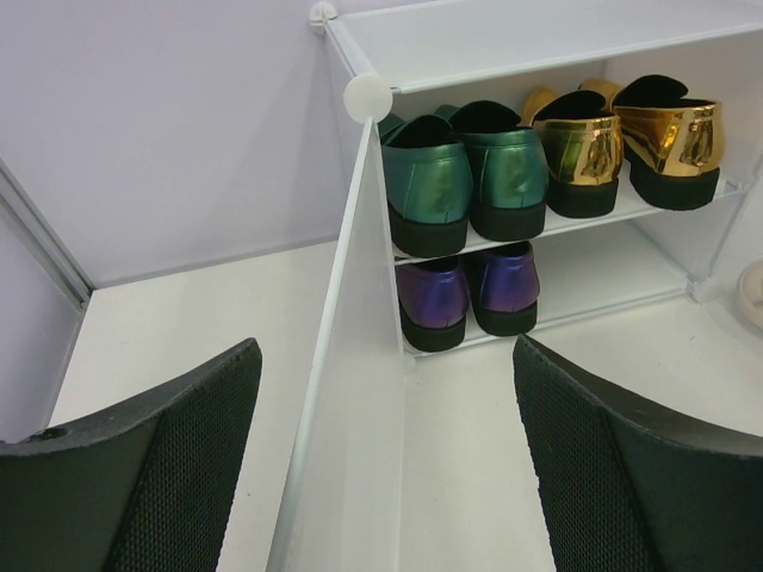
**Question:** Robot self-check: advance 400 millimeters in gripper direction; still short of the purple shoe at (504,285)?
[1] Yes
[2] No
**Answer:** [2] No

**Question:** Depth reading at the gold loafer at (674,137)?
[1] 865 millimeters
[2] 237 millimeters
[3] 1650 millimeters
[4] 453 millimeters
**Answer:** [4] 453 millimeters

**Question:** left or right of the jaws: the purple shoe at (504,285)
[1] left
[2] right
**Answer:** [2] right

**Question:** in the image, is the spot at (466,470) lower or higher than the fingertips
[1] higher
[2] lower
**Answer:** [2] lower

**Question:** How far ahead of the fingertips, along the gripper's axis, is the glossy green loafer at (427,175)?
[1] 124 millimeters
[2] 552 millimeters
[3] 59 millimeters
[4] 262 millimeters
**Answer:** [4] 262 millimeters

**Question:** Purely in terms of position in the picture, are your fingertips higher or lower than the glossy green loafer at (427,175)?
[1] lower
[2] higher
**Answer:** [1] lower

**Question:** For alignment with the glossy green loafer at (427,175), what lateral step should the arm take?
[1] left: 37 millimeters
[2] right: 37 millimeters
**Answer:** [2] right: 37 millimeters

